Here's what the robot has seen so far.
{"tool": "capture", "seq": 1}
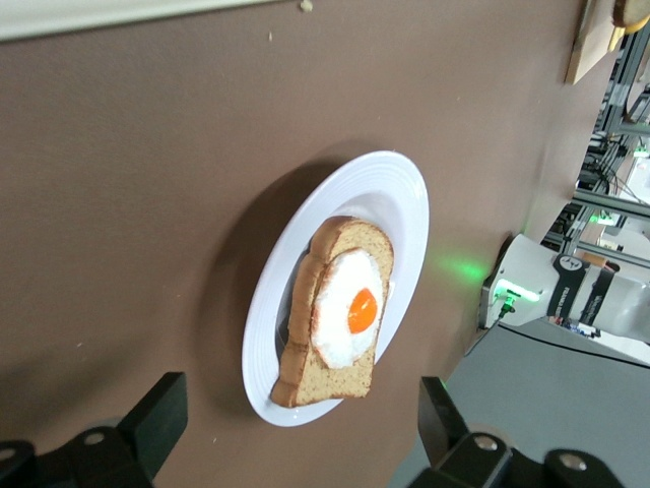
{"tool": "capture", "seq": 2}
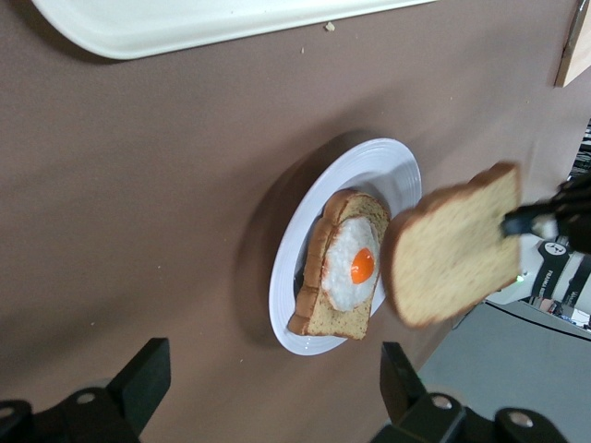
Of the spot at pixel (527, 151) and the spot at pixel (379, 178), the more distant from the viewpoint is the spot at pixel (527, 151).
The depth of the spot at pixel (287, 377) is 40.2 cm.
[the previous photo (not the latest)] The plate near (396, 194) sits 30.8 cm from the camera.
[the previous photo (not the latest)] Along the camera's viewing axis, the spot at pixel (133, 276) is 19.4 cm out.
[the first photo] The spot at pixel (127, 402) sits 21.6 cm from the camera.
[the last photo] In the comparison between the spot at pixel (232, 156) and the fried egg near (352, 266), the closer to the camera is the spot at pixel (232, 156).
